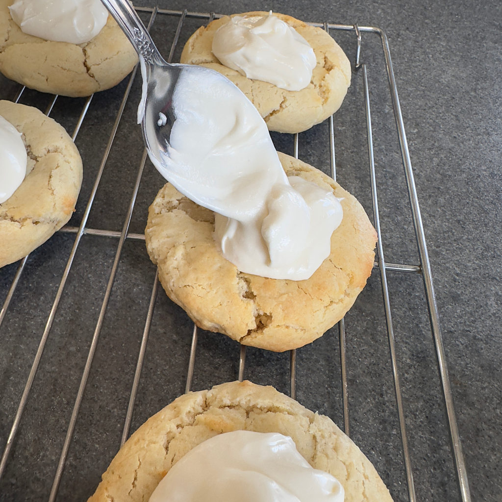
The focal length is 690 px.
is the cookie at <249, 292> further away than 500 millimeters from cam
No
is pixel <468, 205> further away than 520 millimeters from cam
No
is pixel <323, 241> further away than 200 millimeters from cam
Yes
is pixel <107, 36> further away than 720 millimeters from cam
No
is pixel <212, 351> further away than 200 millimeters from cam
Yes
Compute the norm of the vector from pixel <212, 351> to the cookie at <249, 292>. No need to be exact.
0.04 meters
